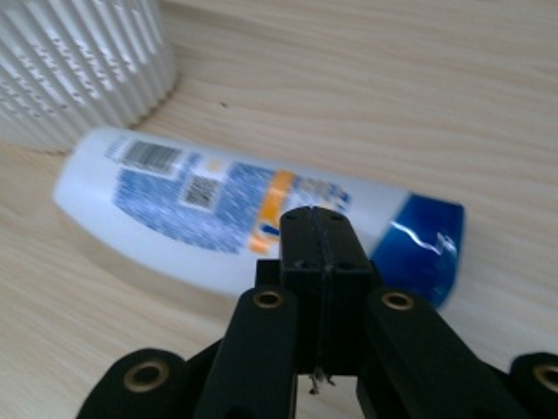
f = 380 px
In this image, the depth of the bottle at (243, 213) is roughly 139 mm.
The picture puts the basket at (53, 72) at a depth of 171 mm.
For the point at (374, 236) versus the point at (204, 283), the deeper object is the point at (204, 283).
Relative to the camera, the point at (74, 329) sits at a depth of 165 mm.
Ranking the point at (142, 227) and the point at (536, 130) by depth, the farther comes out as the point at (536, 130).
